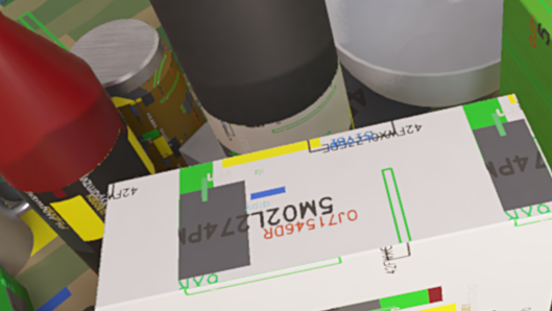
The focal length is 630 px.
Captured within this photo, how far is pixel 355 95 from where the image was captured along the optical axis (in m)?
0.557

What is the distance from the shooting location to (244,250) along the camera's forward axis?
237mm

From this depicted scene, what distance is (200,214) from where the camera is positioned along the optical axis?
0.826ft

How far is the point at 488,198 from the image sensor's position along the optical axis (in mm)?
225

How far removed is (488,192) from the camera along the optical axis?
22.7 cm

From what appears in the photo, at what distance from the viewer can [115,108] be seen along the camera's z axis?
0.386 m

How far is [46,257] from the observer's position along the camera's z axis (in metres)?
0.531

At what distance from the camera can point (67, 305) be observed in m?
0.498
